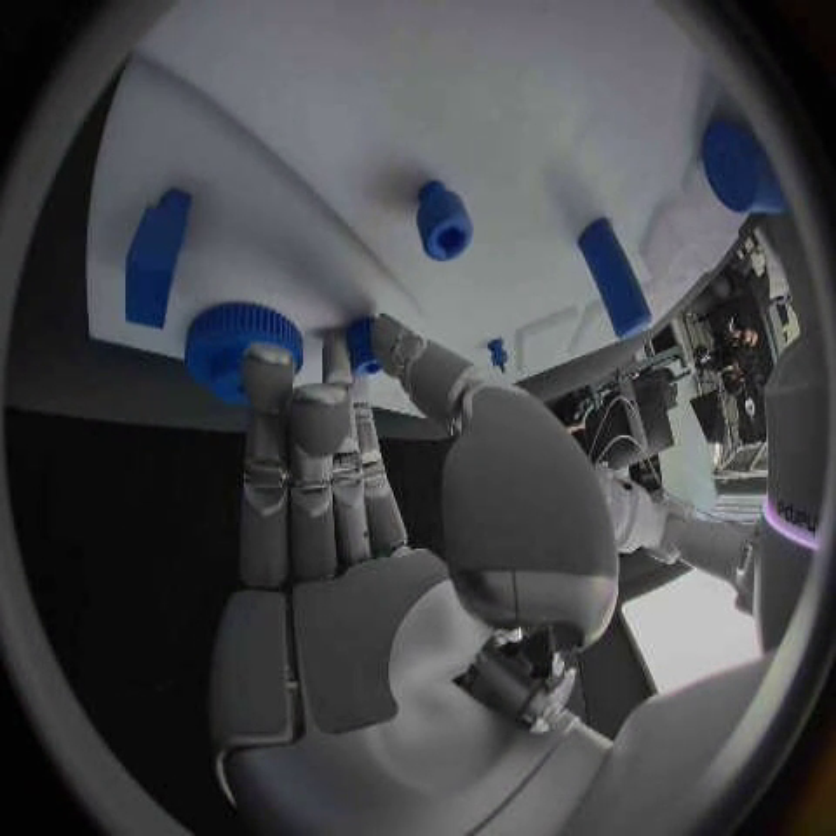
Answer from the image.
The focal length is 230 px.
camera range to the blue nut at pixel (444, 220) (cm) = 4.5
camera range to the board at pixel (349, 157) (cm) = 3.9
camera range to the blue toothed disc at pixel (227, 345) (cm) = 8.1
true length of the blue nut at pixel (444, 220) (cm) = 1.8
